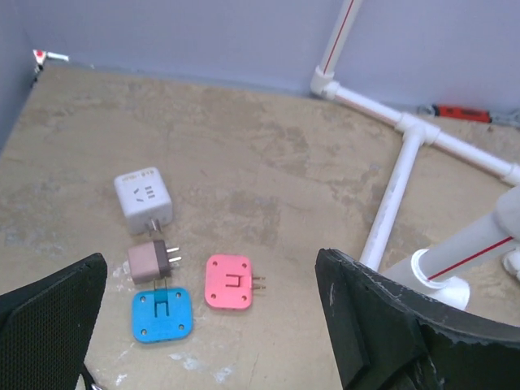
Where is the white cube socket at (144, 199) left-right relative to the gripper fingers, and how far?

I'd say 9.8 cm left.

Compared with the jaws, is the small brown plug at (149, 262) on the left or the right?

Should be left.

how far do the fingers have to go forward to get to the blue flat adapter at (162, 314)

7.9 cm from the fingertips.

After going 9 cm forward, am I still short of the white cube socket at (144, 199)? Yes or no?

Yes

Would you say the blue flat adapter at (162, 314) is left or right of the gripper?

Left.

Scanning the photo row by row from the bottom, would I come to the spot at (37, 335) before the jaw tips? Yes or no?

Yes.

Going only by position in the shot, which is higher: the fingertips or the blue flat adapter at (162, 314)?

In the shot, the fingertips appear higher than the blue flat adapter at (162, 314).

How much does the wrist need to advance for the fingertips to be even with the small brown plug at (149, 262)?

The small brown plug at (149, 262) is 13.2 cm ahead.

